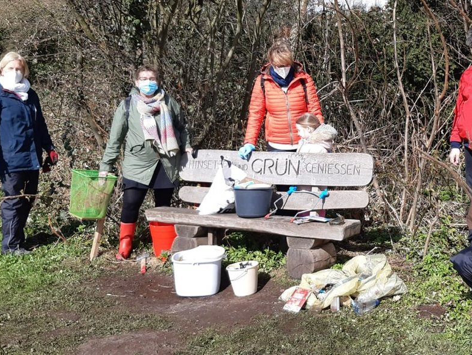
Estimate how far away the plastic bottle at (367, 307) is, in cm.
407.8
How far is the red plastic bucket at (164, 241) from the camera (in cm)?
546.1
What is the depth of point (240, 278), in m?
4.492
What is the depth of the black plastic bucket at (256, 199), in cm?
491.0
